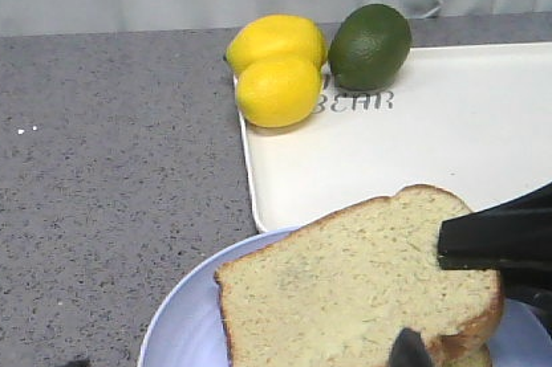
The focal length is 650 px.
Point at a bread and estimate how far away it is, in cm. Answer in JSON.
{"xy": [316, 304], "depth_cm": 32.6}
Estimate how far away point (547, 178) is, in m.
0.50
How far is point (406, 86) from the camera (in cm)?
59.9
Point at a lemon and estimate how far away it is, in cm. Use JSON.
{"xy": [277, 89], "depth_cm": 51.3}
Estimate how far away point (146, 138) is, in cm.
54.5
